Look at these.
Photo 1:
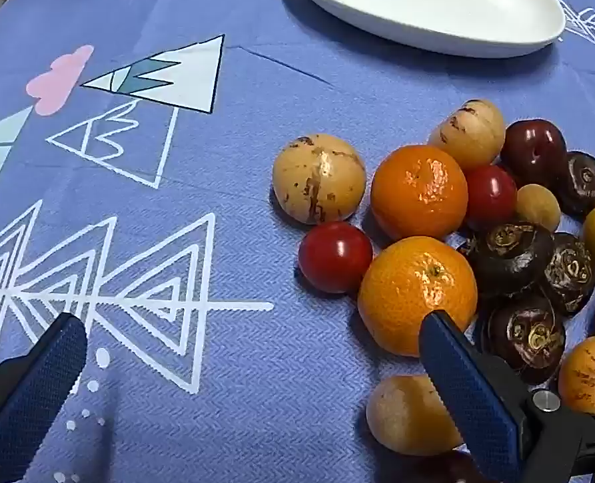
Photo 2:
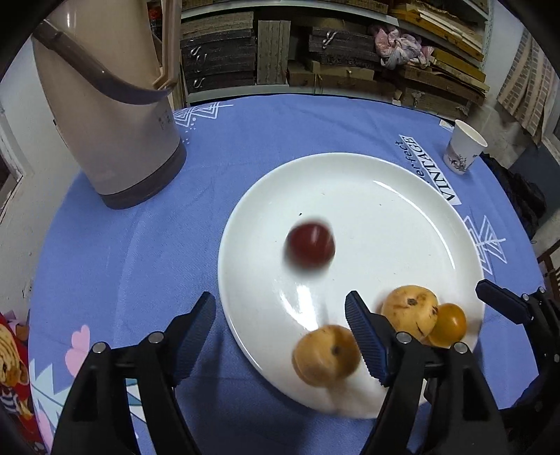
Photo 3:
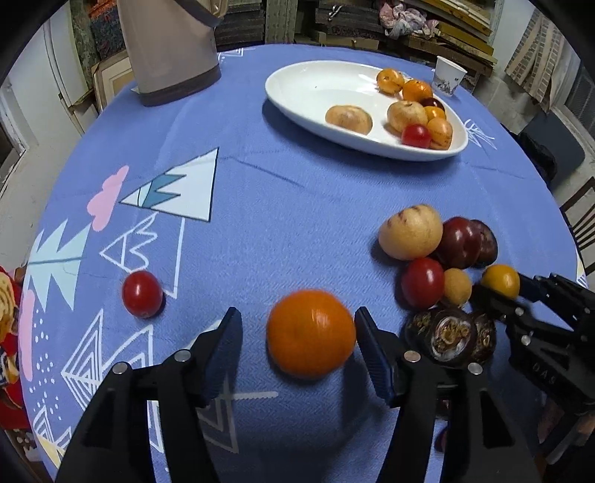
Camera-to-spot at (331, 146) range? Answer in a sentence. I'd estimate 208 millimetres.
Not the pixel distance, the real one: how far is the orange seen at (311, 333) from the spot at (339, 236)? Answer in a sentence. It's about 85 millimetres.
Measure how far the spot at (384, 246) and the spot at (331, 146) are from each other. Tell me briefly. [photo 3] Just about 122 millimetres.
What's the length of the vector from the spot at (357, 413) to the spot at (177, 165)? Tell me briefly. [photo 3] ~258 millimetres
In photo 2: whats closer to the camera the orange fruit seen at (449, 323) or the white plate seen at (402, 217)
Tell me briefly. Closer: the orange fruit
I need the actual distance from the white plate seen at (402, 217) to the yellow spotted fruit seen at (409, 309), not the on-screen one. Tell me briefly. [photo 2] Estimated: 123 millimetres.
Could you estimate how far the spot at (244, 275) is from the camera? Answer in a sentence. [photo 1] It's about 186 millimetres away.
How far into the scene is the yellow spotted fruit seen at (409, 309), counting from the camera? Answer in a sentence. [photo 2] The yellow spotted fruit seen at (409, 309) sits about 131 millimetres away.
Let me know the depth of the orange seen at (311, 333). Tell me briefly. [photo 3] Around 97 millimetres.
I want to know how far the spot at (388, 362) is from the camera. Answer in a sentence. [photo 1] The depth is 167 millimetres.
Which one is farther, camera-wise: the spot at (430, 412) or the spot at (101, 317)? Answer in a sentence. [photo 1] I'd go with the spot at (101, 317).
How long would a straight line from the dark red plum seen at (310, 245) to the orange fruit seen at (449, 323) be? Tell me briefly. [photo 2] ~131 millimetres
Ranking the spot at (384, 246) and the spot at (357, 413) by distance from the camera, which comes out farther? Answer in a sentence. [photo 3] The spot at (384, 246) is farther.
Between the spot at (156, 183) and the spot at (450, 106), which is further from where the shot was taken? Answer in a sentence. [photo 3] The spot at (450, 106), it's more distant.
